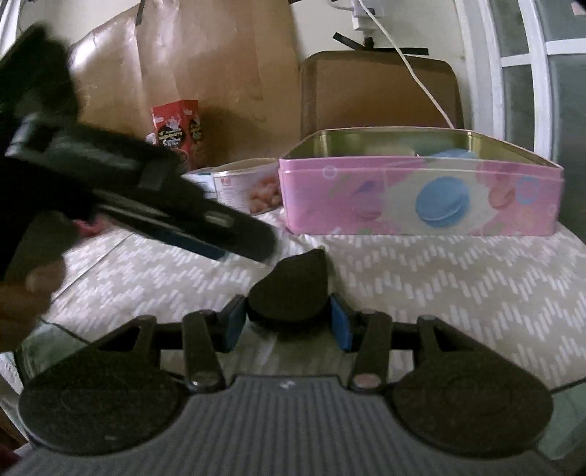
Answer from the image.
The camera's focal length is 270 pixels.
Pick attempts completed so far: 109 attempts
So how far away from us is the table at (458, 289) in this picture?
Answer: The z-distance from the camera to the table at (458, 289) is 149 millimeters.
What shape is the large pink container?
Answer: It is rectangular with rounded corners.
Is distance camera to the red packet at (176, 128) smaller than 200 millimeters?
Answer: no
In this picture, how far from the camera is the spot at (103, 305)?
Answer: In this image, the depth of the spot at (103, 305) is roughly 178 millimeters.
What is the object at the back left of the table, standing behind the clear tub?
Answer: It is a red packet with printed markings on it.
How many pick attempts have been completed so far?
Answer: 109 pick attempts have been completed so far.
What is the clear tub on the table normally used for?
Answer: Storing small items or food
